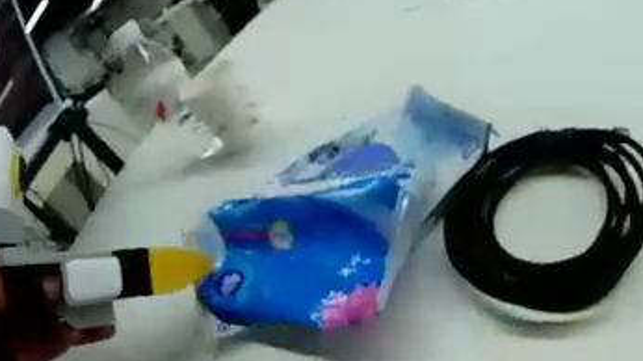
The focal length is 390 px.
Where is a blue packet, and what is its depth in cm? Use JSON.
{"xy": [311, 250], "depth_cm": 20.6}
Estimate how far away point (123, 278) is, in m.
0.176
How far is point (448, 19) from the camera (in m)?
0.392
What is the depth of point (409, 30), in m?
0.410
